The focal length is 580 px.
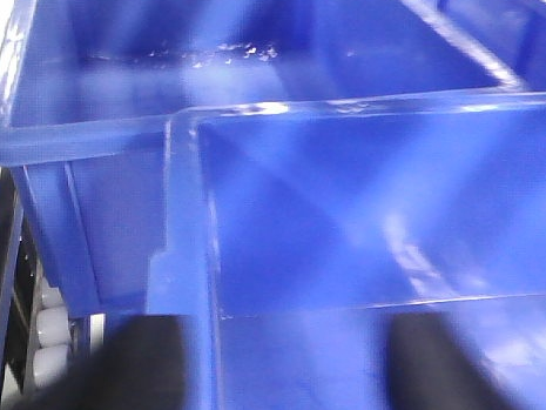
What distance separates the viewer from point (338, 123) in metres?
0.342

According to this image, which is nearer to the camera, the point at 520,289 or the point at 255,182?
the point at 255,182

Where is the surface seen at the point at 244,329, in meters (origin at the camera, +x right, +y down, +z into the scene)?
(-0.020, 0.088, 0.418)

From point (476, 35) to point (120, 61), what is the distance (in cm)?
47.9

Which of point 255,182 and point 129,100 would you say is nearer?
point 255,182

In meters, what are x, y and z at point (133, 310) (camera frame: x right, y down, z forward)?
(-0.108, 0.082, 0.457)

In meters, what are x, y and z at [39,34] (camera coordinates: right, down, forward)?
(-0.204, -0.149, 0.507)

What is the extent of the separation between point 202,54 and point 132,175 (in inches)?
20.29

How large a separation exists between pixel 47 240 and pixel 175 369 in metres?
0.328

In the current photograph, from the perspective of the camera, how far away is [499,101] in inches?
13.99

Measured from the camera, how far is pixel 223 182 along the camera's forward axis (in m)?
0.354

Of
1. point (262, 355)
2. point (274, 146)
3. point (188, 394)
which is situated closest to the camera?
point (188, 394)

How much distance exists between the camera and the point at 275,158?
35.0cm

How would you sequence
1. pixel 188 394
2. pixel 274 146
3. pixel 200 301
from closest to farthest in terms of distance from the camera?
pixel 188 394, pixel 200 301, pixel 274 146

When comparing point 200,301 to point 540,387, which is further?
point 540,387

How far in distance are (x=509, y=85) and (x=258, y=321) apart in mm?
256

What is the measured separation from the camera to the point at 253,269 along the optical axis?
0.402 m

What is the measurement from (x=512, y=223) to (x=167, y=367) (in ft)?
1.196

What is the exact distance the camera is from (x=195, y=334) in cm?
18.8

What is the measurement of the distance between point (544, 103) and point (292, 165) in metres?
0.158

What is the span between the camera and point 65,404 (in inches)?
3.53

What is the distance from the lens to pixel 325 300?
0.432 metres

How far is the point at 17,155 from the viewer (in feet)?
1.131
